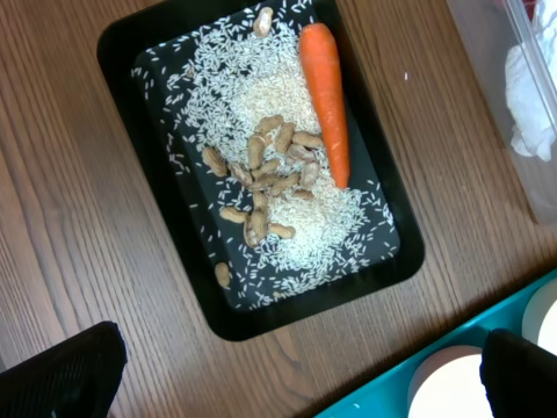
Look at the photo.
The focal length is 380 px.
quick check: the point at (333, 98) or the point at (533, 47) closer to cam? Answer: point at (533, 47)
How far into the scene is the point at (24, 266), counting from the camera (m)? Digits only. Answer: 0.358
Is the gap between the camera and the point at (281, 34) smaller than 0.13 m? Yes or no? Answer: no
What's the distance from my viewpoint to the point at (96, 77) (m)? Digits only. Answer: 0.339
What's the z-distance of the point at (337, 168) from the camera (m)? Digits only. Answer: 0.316
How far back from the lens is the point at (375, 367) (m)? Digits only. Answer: 0.343
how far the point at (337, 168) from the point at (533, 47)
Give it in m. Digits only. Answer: 0.158
